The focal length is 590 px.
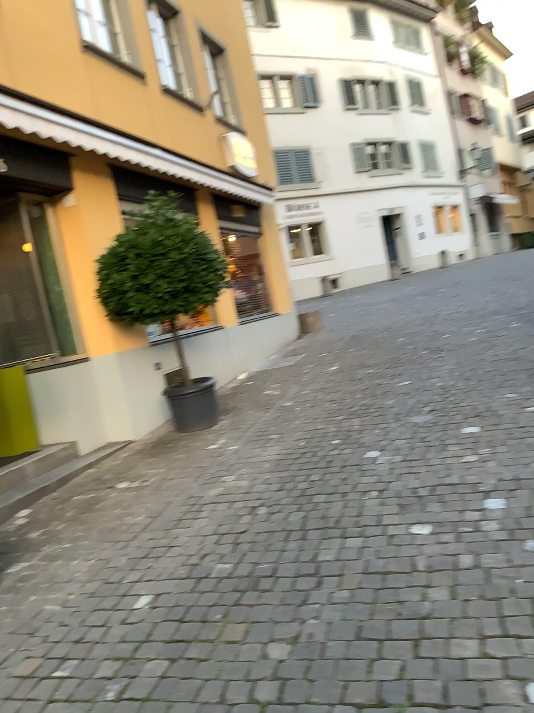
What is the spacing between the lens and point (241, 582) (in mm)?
2732

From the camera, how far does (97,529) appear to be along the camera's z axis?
147 inches

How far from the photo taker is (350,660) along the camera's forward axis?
2.07 m

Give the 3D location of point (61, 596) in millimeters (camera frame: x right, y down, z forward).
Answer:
(-1021, 1233, 2969)

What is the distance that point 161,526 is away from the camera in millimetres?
3600

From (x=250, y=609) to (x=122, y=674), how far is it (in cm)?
55

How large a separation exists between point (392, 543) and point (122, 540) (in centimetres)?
161

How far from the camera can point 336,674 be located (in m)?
2.02

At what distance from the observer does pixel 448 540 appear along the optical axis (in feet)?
8.91

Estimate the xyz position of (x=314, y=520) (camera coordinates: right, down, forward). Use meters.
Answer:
(0.26, 0.93, 3.23)

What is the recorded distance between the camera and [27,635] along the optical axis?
2676mm

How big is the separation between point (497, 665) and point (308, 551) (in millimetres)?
1130

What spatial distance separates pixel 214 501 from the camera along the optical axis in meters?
3.84

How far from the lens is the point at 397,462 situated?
3.85 meters

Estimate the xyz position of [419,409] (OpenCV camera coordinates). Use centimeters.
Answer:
(128, 50, 492)
